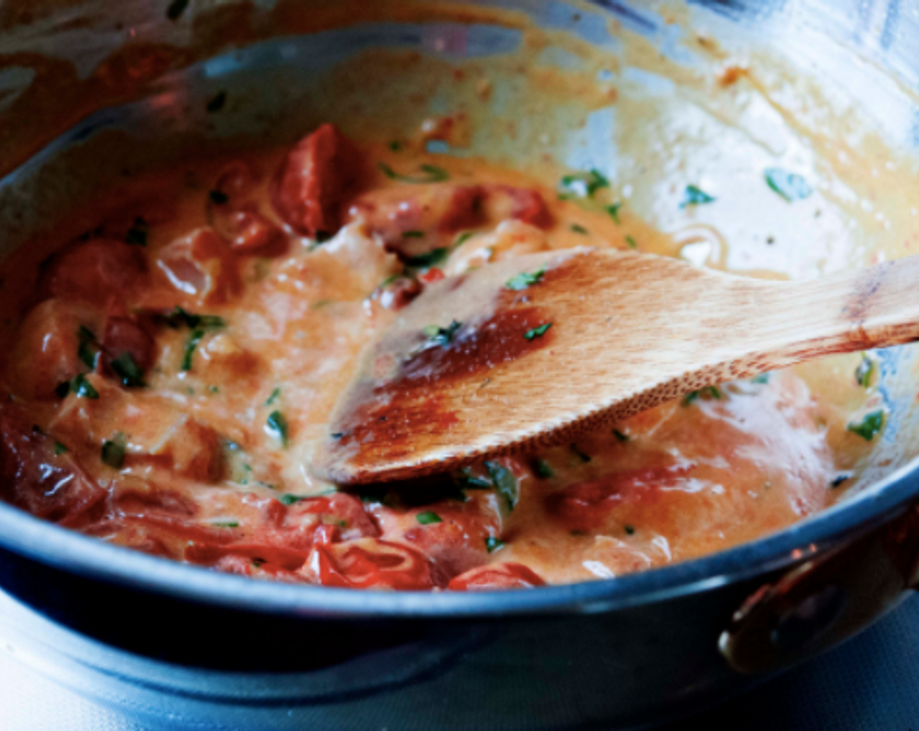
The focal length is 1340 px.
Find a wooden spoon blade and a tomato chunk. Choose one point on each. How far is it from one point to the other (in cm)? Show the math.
Wooden spoon blade: pixel (533, 359), depth ~ 24.5 cm
Tomato chunk: pixel (371, 566), depth ~ 22.8 cm
Difference across the image ~ 4.5 cm
Depth difference = 24.5 - 22.8 = 1.7 cm
Total distance = sqrt(difference across the image**2 + depth difference**2) = sqrt(4.5**2 + 1.7**2) = 4.8 cm
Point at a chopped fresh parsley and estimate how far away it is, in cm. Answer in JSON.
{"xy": [425, 179], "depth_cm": 31.6}
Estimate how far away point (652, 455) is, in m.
0.26
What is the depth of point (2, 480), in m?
0.24
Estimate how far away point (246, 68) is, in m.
0.30
